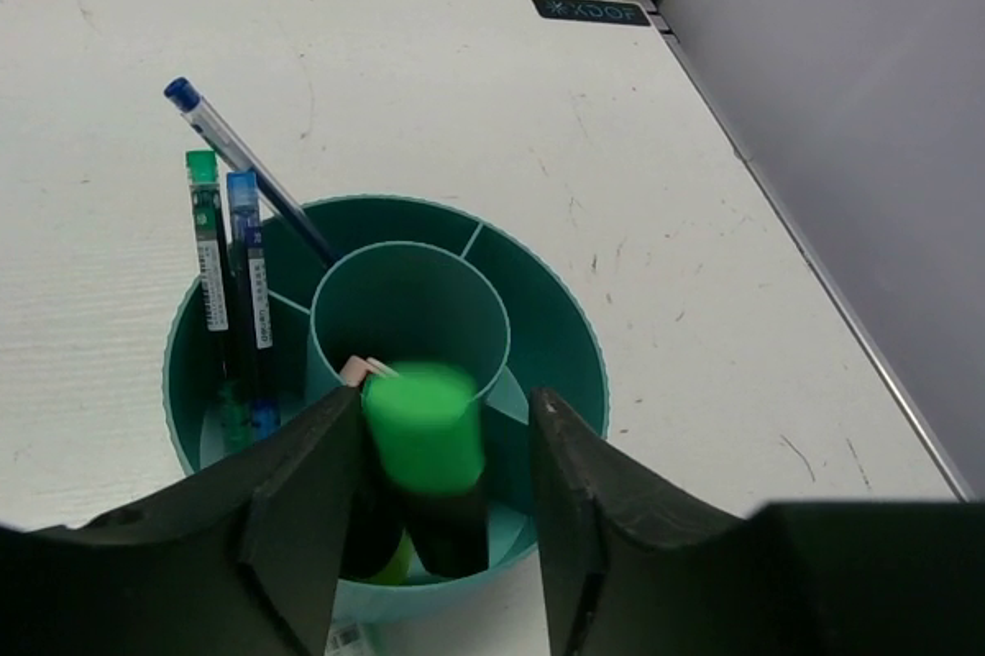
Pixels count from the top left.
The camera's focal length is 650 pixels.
the green cap at (202, 166) depth (from camera):
8.0 in
end effector tip to the slim blue pen at (191, 104) distance:
4.8 in
remaining stroke from the fingertips to the round teal organiser at (432, 284):
2.9 in
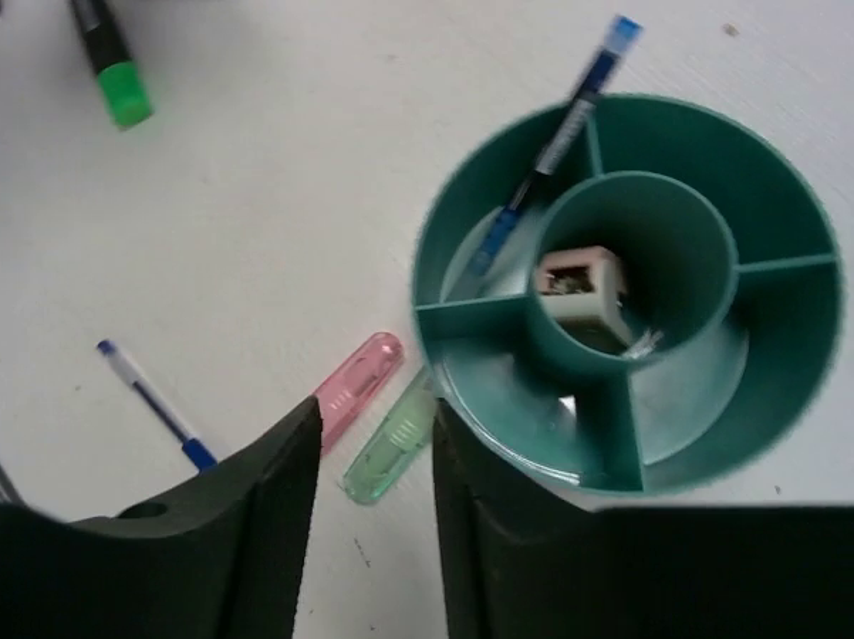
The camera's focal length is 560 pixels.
the blue pen at (192, 448) depth (from camera):
12.2 in
end effector tip to the round teal organiser at (716, 227) distance:
4.8 in
remaining stroke from the fingertips to the green cap at (130, 105):
9.9 in
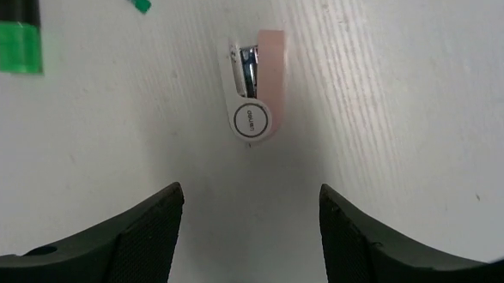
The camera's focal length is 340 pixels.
the green cap at (18, 39) depth (from camera):
8.6 in
